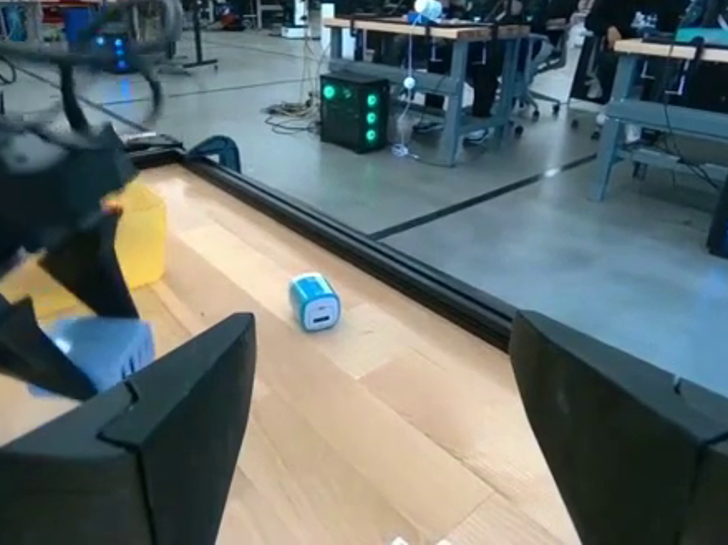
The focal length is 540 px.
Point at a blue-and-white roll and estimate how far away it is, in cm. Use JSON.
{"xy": [314, 300], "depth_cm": 38.1}
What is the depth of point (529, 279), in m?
2.106
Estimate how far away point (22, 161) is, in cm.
23.0
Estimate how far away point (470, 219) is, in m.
2.611
